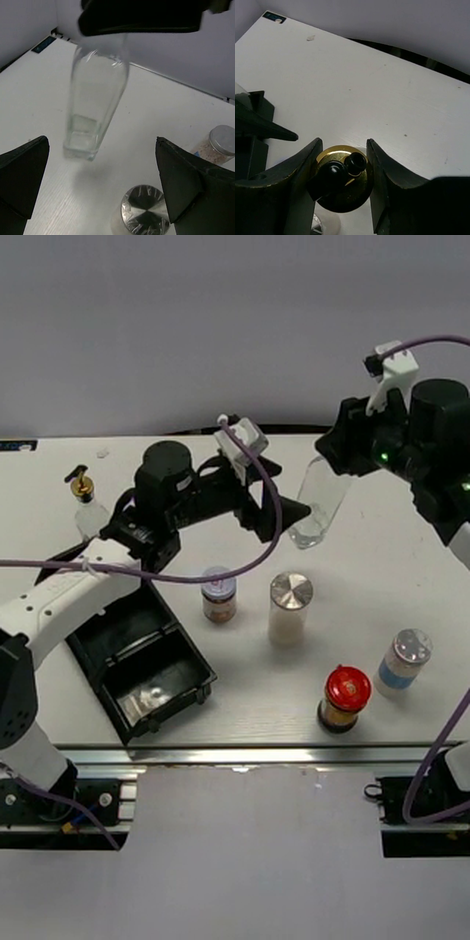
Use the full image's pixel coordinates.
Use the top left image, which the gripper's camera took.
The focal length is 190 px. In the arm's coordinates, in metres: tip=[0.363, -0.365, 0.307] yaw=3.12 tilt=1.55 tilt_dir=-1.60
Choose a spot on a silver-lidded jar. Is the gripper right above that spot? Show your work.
Silver-lidded jar: at (146, 215)
Where the gripper would land: (92, 218)
Gap right in the image: about 0.068 m
Gap up in the image: about -0.025 m
Image right, in the arm's axes = (cos(yaw), sin(yaw)) = (cos(3.12), sin(3.12)) = (-1.000, 0.022)
Image up, in the arm's axes = (-sin(yaw), cos(yaw)) = (-0.022, -1.000)
Move = gap right * image right + gap up * image up = 0.068 * (-1.000, 0.022) + (-0.025) * (-0.022, -1.000) = (-0.067, 0.026) m
Target = tip + move = (0.363, -0.365) + (-0.067, 0.026) = (0.296, -0.339) m
Length of the move = sqrt((-0.067)^2 + 0.026^2) = 0.072 m
Lined up (within 0.02 m)? 0.072 >= 0.02, so no
